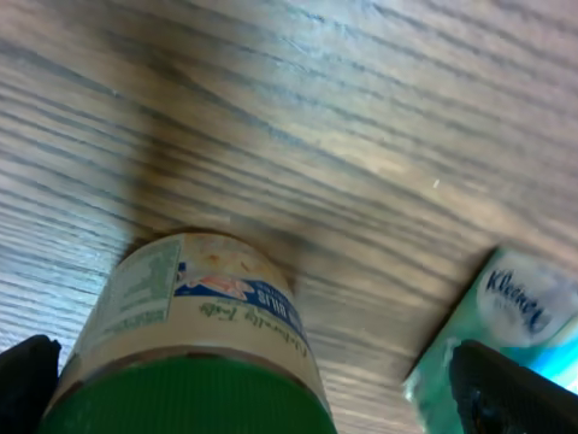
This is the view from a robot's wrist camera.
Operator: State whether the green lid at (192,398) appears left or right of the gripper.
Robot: That's left.
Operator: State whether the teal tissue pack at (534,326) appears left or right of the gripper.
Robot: That's right.
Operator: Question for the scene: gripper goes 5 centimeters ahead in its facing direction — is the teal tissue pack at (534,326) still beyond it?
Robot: nope
